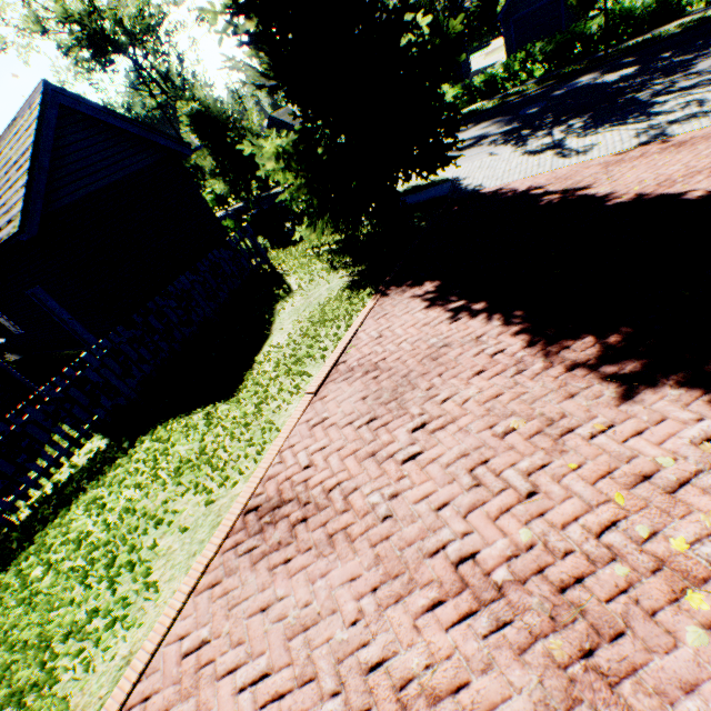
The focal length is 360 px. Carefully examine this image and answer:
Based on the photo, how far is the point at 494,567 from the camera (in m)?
2.78

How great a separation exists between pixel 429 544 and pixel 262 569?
1713mm

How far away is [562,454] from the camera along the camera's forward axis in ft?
10.7

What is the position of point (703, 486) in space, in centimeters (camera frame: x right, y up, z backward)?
(260, -97, -265)

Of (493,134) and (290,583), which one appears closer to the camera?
(290,583)

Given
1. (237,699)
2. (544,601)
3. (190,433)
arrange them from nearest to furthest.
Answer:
(544,601) < (237,699) < (190,433)

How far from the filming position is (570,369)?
4.03 metres

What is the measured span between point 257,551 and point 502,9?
124 feet

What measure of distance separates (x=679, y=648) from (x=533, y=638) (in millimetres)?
786

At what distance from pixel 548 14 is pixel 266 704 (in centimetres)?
3911

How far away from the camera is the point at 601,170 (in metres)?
9.08

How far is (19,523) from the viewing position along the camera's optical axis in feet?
19.0

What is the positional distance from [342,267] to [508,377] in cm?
683

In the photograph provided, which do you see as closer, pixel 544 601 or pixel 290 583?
pixel 544 601

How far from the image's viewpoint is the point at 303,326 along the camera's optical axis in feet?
26.1

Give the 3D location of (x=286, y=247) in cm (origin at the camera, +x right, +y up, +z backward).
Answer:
(-292, 455, -1494)

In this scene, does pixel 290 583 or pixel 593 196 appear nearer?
pixel 290 583

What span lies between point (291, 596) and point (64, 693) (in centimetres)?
240

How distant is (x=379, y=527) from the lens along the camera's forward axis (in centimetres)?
342

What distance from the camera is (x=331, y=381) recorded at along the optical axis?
5.71 metres

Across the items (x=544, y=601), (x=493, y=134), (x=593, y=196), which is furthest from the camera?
(x=493, y=134)

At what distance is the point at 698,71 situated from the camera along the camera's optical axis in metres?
11.7

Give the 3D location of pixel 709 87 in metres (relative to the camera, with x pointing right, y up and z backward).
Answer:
(10.34, 7.84, -10.39)
